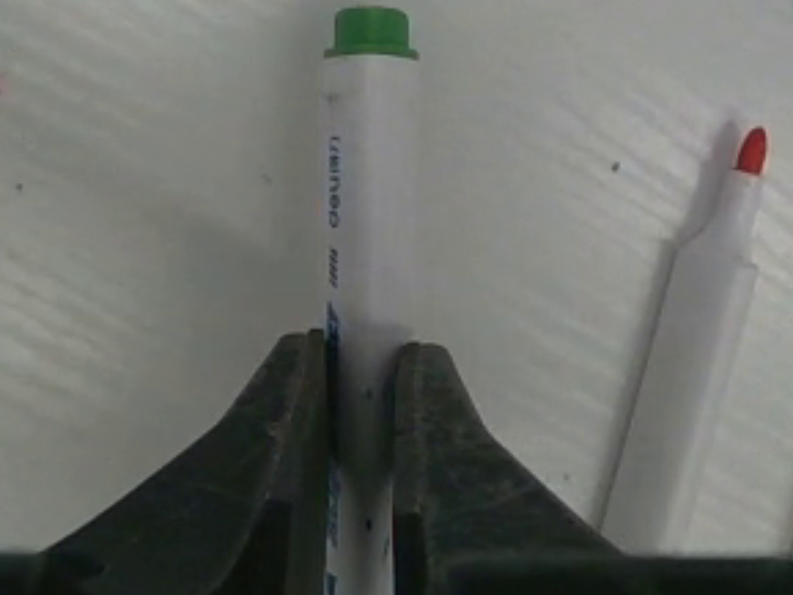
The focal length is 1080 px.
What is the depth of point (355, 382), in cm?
14.3
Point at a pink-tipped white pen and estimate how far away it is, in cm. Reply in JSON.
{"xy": [712, 283], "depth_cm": 16.5}
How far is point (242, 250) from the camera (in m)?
0.16
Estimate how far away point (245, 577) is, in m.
0.07
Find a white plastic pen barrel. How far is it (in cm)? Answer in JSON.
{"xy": [369, 64], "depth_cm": 14.1}
